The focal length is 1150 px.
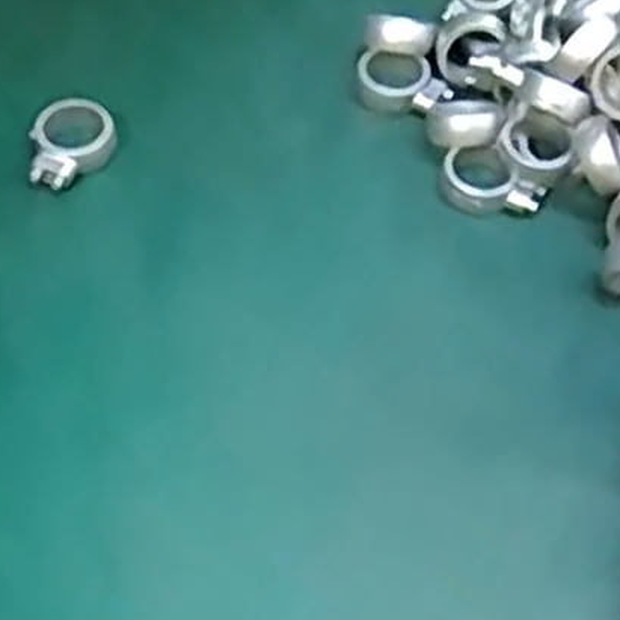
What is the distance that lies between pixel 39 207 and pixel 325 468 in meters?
0.13

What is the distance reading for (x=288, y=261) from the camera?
1.199ft

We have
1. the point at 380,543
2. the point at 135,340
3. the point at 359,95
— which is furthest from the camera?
the point at 359,95

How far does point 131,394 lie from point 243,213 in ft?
0.25

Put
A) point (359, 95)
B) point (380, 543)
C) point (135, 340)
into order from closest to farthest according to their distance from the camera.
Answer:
1. point (380, 543)
2. point (135, 340)
3. point (359, 95)

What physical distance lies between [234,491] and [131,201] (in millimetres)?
111

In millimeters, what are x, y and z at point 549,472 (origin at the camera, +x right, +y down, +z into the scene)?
(69, 47, 326)

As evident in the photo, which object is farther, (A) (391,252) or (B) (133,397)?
(A) (391,252)

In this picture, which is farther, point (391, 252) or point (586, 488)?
point (391, 252)

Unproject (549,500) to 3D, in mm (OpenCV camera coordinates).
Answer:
(68, 54, 320)

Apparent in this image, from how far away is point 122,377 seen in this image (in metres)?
0.34

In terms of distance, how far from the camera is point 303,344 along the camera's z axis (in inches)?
13.66

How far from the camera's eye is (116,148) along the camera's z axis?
1.270ft

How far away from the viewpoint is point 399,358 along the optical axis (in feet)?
1.14

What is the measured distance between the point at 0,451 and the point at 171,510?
52 millimetres

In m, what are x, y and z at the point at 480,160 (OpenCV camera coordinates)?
(0.057, -0.050, 0.382)

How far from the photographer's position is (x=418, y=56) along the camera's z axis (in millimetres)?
401

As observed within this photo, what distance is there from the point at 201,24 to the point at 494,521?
217mm

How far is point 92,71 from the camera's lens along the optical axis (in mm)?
410

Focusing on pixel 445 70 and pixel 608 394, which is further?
pixel 445 70

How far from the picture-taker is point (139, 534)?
1.020ft

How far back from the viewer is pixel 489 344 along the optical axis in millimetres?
351

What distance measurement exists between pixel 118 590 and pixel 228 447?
5.0cm
